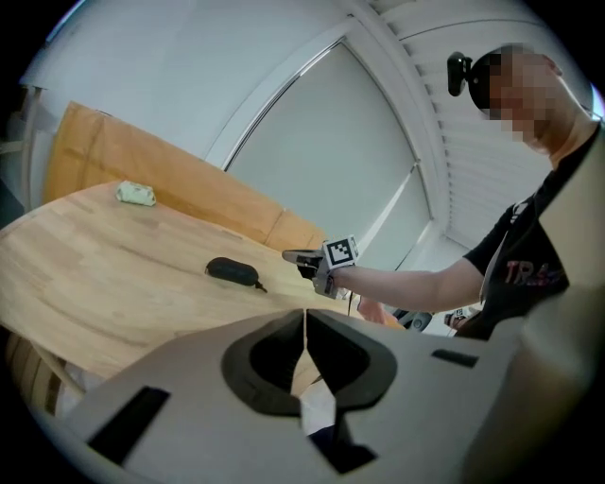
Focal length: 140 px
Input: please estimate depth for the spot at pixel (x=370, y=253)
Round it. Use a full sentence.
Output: Measured from the camera, the spot at pixel (x=370, y=253) is 1.85 m away.
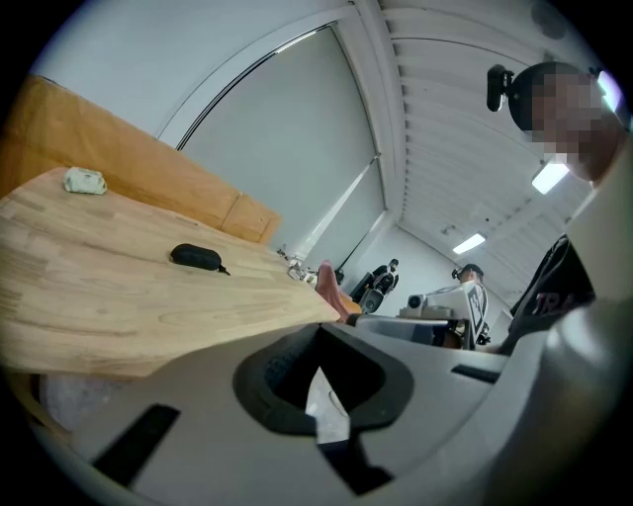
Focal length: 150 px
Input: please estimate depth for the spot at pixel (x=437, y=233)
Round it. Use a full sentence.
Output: Measured from the camera, the spot at pixel (x=437, y=233) is 2.98 m away.
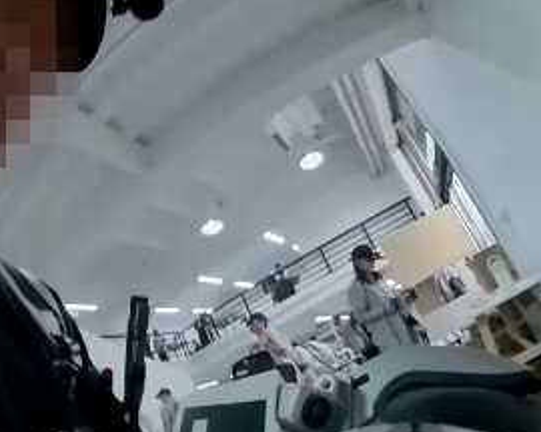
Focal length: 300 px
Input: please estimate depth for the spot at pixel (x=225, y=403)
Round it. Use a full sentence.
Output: Measured from the camera, the spot at pixel (x=225, y=403) is 0.16 m away.
